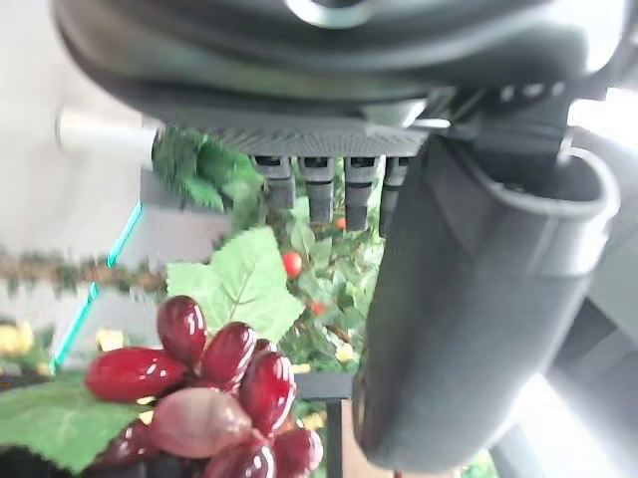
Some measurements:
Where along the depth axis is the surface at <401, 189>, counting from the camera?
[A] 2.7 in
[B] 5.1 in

A

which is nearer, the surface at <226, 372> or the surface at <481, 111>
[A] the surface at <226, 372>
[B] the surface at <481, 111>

B

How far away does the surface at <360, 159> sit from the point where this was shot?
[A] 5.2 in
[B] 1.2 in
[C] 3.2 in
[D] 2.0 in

A

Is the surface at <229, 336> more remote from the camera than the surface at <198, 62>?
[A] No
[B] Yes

B

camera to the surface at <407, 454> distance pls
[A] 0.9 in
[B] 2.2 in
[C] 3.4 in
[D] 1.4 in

C

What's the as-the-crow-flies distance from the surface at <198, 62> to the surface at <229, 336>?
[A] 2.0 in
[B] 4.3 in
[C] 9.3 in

B

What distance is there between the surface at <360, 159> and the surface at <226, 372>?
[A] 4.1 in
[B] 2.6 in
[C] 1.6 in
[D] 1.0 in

A

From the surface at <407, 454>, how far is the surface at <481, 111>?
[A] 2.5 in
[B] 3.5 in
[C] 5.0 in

B

